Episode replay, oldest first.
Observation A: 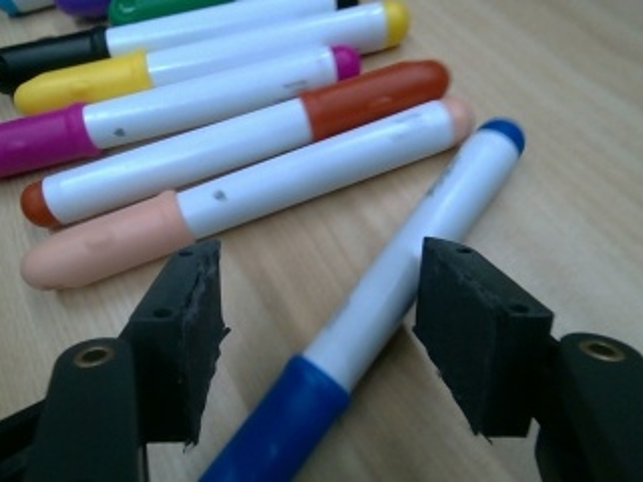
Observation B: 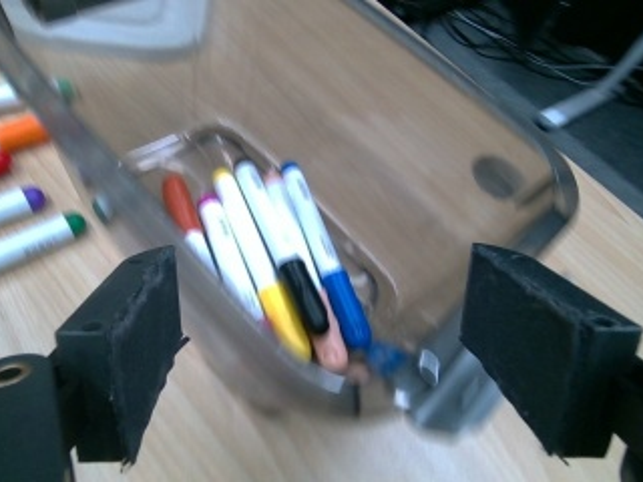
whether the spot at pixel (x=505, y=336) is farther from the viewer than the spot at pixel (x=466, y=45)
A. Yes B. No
B. No
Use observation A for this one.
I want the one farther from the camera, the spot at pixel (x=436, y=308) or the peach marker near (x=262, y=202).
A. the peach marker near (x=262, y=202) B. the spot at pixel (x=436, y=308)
A. the peach marker near (x=262, y=202)
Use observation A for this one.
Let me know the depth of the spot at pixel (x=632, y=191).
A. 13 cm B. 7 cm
A. 13 cm
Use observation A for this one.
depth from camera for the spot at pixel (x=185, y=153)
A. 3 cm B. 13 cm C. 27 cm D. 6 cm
B. 13 cm
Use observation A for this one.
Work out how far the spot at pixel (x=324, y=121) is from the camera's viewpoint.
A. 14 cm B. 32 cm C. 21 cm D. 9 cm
A. 14 cm
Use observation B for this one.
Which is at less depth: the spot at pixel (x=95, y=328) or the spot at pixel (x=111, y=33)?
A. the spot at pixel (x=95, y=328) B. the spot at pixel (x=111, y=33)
A. the spot at pixel (x=95, y=328)
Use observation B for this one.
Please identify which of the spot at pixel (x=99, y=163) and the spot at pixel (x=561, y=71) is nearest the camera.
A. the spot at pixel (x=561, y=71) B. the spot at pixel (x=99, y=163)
B. the spot at pixel (x=99, y=163)
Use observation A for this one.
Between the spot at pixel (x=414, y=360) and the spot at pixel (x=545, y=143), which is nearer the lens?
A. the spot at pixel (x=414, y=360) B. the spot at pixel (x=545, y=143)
A. the spot at pixel (x=414, y=360)
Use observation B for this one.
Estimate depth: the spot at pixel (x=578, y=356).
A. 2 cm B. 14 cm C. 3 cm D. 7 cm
D. 7 cm
